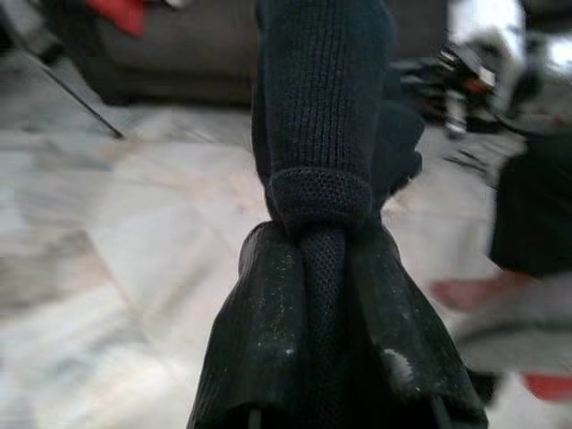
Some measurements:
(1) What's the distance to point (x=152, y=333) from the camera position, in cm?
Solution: Approximately 93.1 cm.
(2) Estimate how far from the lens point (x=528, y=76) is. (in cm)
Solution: Point (x=528, y=76) sits about 28.1 cm away.
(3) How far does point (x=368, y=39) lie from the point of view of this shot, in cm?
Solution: Looks like 8.3 cm.
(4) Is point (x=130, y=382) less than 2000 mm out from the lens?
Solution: Yes
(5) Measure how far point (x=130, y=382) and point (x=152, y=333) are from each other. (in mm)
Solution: Around 119 mm.
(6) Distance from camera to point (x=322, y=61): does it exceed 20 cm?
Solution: No
